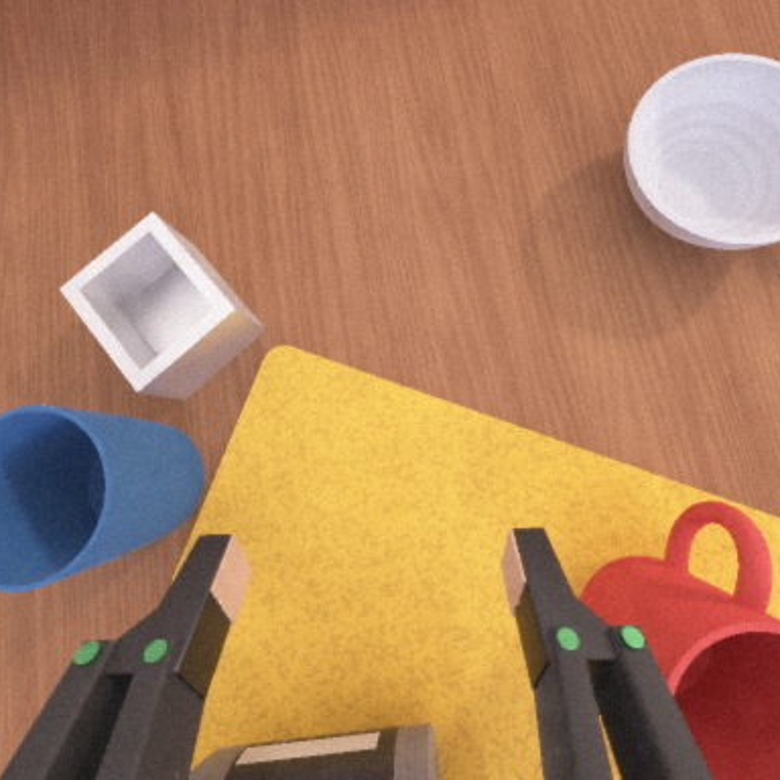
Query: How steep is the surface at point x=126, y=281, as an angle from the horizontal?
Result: 90°
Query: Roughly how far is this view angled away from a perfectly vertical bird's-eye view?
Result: 11°
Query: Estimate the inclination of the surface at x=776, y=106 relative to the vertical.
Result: 34°
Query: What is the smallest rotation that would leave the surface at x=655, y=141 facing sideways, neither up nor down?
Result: 54°
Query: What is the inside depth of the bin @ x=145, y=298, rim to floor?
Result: 3.0 centimetres
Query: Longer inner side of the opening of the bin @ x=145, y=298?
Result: 6.3 centimetres
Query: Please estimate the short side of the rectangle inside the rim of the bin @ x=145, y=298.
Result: 5.2 centimetres
